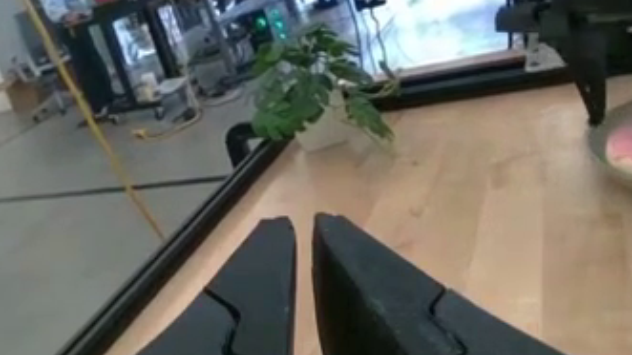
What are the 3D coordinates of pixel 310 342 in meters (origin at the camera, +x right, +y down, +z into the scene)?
(-0.005, 0.105, 0.409)

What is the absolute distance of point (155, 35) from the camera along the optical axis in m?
4.418

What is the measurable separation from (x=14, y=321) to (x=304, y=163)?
6.534 feet

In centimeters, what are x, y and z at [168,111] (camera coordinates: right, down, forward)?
(-107.4, -47.8, 438.5)

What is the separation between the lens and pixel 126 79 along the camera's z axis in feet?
14.789

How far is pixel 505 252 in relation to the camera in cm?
44.6

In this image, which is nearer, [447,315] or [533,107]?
[447,315]

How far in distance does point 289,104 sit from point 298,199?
0.116 metres

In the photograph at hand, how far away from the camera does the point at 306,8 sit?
4.677m

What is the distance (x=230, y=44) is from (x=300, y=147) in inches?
155.38

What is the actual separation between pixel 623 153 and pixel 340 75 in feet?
1.017

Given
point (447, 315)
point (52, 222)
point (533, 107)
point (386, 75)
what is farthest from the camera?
point (52, 222)

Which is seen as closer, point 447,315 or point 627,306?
point 447,315

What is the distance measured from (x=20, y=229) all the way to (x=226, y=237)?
9.560ft

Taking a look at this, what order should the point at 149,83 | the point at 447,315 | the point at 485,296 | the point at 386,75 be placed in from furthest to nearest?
the point at 149,83 > the point at 386,75 > the point at 485,296 > the point at 447,315

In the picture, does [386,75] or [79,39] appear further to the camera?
[79,39]

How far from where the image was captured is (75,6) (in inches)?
181.55

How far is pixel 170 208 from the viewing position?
285.2cm

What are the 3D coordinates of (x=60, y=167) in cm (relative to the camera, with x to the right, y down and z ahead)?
(-168.6, -6.5, 390.2)

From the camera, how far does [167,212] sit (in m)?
2.805

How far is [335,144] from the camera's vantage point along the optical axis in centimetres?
71.1

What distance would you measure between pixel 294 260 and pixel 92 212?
317.0cm

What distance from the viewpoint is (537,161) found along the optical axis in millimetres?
552
